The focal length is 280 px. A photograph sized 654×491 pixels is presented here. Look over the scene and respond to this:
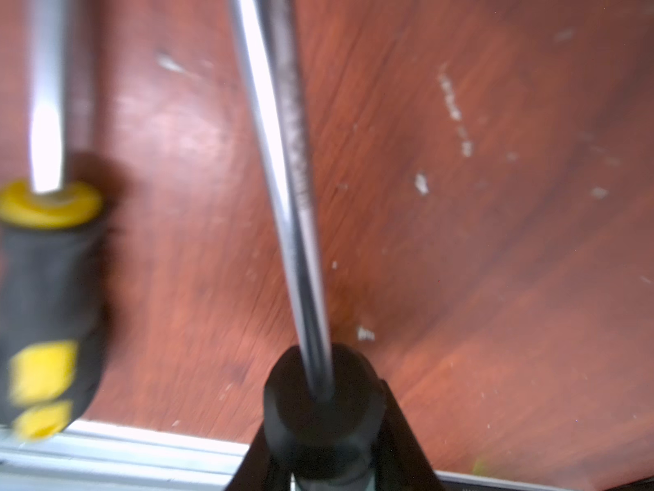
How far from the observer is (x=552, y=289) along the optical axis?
9.0cm

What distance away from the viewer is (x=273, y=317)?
0.091m

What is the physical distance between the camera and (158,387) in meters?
0.114

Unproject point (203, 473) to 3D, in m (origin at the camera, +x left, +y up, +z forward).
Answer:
(0.075, -0.131, 0.174)

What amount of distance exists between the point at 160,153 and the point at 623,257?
13.1 centimetres

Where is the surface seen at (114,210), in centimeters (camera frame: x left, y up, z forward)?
(4.9, 0.8, 6.6)

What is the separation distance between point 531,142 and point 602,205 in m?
0.032

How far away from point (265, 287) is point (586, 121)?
87 millimetres

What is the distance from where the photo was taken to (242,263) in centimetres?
7.7

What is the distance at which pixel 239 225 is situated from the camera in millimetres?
70

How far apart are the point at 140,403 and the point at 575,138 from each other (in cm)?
17.2

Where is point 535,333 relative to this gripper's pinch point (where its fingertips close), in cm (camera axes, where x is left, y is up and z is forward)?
(-7.9, 1.7, 0.9)

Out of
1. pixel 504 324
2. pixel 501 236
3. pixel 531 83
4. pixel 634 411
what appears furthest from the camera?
pixel 634 411

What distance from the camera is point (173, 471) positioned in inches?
6.65

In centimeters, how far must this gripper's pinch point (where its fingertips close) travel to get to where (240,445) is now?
9.2

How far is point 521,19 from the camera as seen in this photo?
1.85 inches

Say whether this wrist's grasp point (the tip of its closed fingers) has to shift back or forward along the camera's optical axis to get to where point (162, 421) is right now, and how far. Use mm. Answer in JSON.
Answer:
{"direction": "forward", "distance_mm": 37}

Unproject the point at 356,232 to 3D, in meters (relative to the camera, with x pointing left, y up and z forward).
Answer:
(-0.008, 0.003, 0.073)

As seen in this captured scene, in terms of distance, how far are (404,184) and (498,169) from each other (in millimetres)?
23

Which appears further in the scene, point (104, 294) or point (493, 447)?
point (493, 447)

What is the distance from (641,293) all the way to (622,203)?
0.047 meters

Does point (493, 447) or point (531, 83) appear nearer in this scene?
point (531, 83)

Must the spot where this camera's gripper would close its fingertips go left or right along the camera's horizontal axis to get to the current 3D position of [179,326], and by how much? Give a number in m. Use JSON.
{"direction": "left", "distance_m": 0.050}

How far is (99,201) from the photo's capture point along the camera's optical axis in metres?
0.062

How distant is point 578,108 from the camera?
5.6 cm

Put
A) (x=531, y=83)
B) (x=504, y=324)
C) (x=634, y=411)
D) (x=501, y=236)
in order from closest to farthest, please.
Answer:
(x=531, y=83) < (x=501, y=236) < (x=504, y=324) < (x=634, y=411)

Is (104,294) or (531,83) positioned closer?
(531,83)
